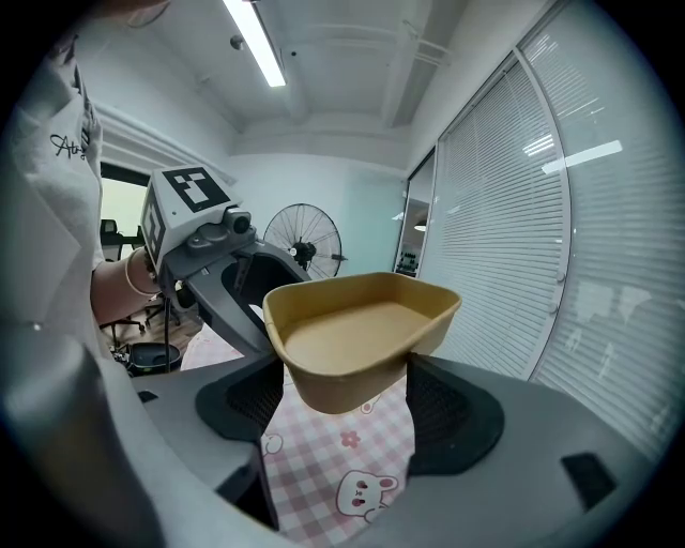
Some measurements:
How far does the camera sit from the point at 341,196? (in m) 2.14 meters
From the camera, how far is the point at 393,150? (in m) 2.05 meters
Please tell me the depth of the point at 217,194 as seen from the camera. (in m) 0.13 meters
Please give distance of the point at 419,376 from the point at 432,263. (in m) 1.27 meters
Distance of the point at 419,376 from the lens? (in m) 0.07 meters
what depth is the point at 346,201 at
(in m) 2.15 meters
